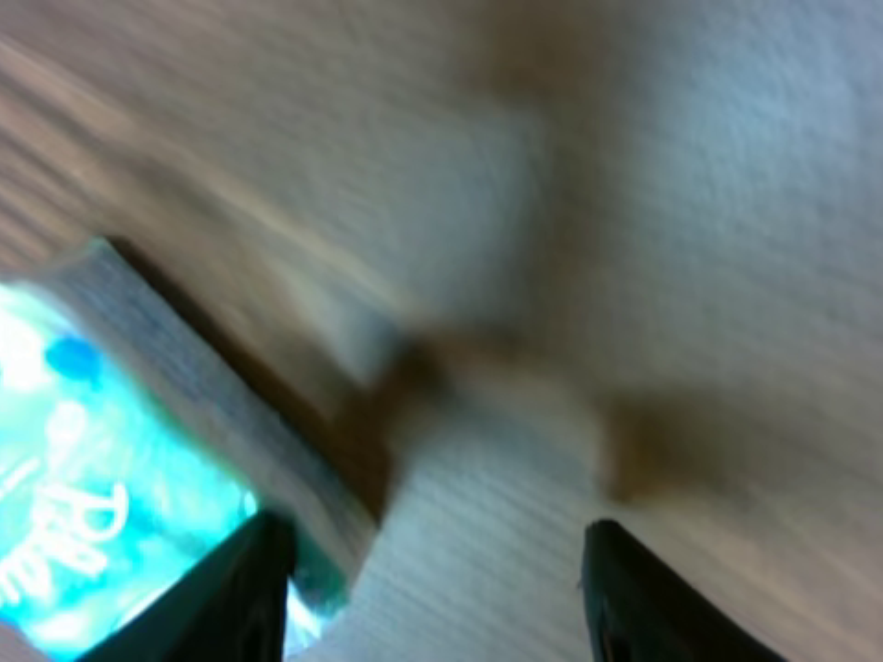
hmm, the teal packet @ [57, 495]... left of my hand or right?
left
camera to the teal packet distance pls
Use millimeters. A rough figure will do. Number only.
90
